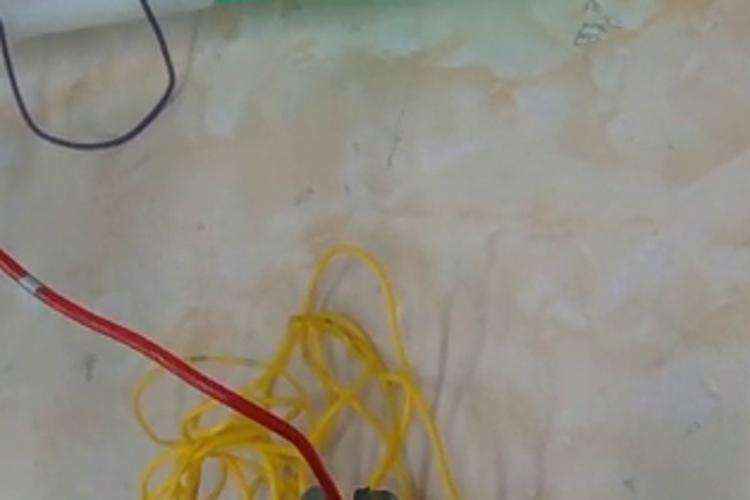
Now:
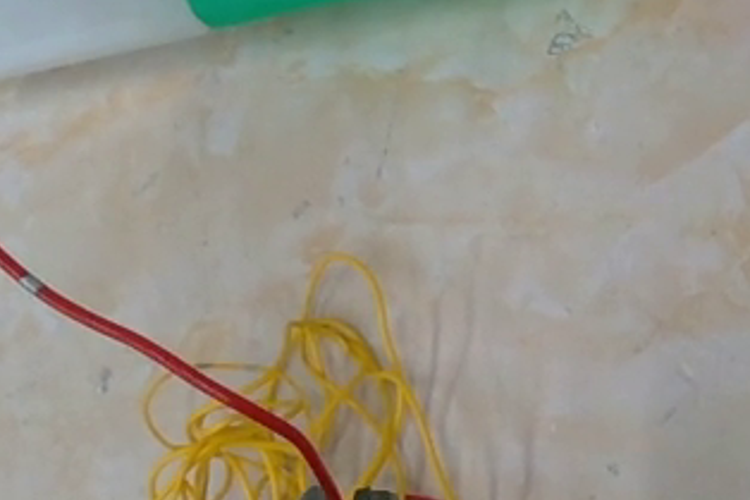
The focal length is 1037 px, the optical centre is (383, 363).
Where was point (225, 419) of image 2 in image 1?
[223, 420]
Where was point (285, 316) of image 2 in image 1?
[285, 309]
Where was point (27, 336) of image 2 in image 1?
[7, 316]
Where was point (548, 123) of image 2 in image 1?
[571, 118]
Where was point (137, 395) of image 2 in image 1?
[125, 386]
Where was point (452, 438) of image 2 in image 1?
[459, 445]
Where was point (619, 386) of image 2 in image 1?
[639, 398]
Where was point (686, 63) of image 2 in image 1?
[721, 62]
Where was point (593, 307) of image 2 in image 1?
[614, 314]
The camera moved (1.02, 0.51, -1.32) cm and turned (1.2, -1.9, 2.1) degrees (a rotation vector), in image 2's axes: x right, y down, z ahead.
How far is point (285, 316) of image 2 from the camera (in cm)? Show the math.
Match in image 1: (285, 309)
Lens distortion: small
With the camera's turn undone = (285, 309) rotated by (-1.2, 1.9, -2.1) degrees = (318, 334)
Shift in x = 318 - 285 = 33 px
Pixels from centre = 318 - 383 = -65 px
Depth = (focal length · move right - pixels from centre · move ahead) / shift = (1037 · 1.02 - (-65) · (-1.32)) / 33 = (1057.74 - 85.8) / 33 = 971.94 / 33 = 29.5 cm
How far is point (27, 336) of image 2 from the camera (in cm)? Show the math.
Match in image 1: (7, 316)
Lens distortion: small
With the camera's turn undone = (7, 316) rotated by (-1.2, 1.9, -2.1) degrees = (45, 351)
Shift in x = 45 - 27 = 18 px
Pixels from centre = 45 - 383 = -338 px
Depth = (focal length · move right - pixels from centre · move ahead) / shift = (1037 · 1.02 - (-338) · (-1.32)) / 18 = (1057.74 - 446.16) / 18 = 611.58 / 18 = 34.0 cm
